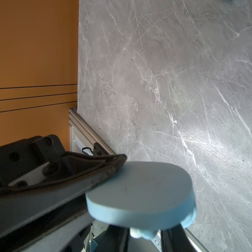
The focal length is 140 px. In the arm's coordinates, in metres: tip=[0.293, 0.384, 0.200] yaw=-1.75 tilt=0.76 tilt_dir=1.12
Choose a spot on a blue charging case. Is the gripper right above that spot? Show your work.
Blue charging case: at (139, 191)
Where the gripper would land: (220, 130)
Gap right in the picture: about 0.012 m (measured parallel to the ground, though from here the point appears left of the landing spot)
Gap up in the picture: about 0.027 m (measured parallel to the ground, though from here the point appears below the landing spot)
Picture right, in the arm's axes = (cos(yaw), sin(yaw)) = (cos(-1.75), sin(-1.75)) = (-0.178, -0.984)
Picture up, in the arm's axes = (-sin(yaw), cos(yaw)) = (0.984, -0.178)
Move = gap right * picture right + gap up * picture up = 0.012 * (-0.178, -0.984) + 0.027 * (0.984, -0.178) = (0.024, -0.017) m
New position = tip + move = (0.293, 0.384) + (0.024, -0.017) = (0.317, 0.367) m
Distance to move = sqrt(0.024^2 + (-0.017)^2) = 0.029 m
Lined up (within 0.02 m)? 0.029 >= 0.02, so no
